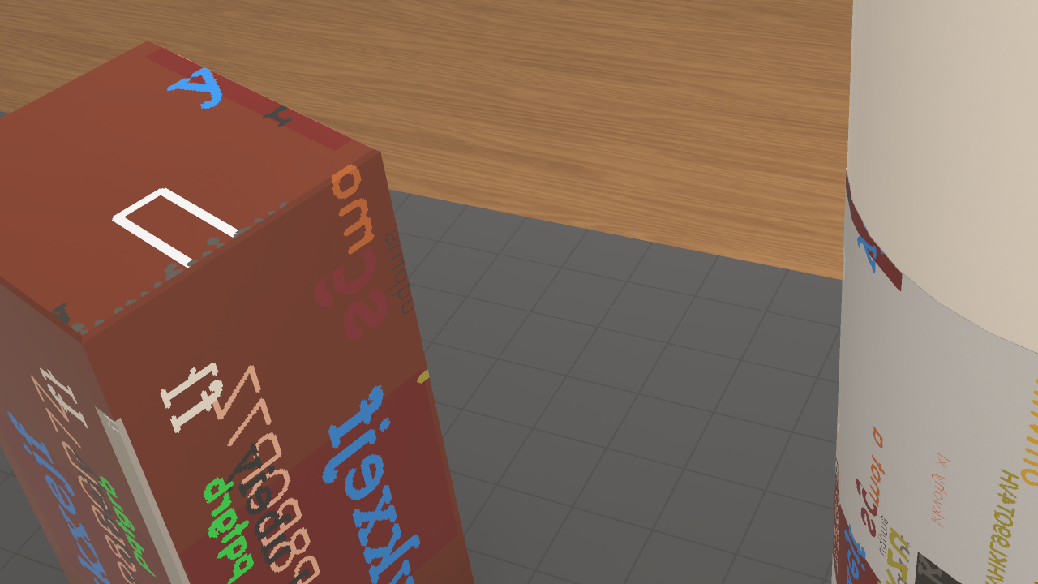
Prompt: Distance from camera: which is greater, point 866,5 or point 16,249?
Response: point 16,249

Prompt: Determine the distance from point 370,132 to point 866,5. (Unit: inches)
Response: 61.7 in

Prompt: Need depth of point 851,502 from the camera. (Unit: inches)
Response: 8.7 in

